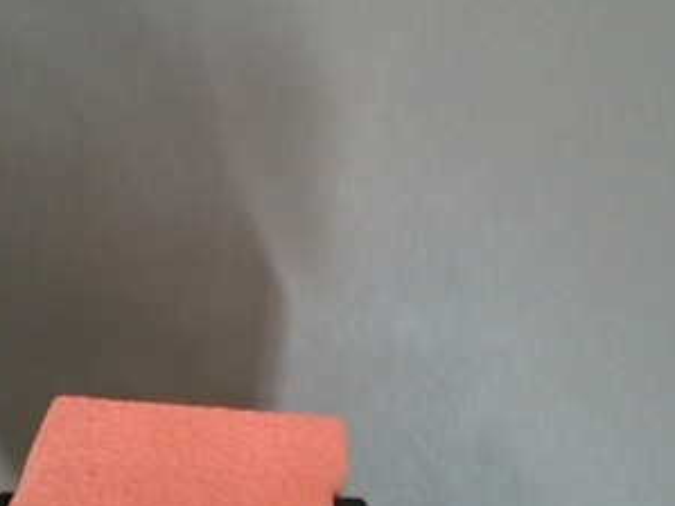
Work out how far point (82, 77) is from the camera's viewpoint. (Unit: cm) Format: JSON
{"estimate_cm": 19.2}
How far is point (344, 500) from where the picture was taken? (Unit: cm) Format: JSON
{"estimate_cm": 15.8}
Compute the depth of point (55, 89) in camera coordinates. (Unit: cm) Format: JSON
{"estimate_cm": 19.2}
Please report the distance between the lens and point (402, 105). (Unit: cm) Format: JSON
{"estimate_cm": 20.3}
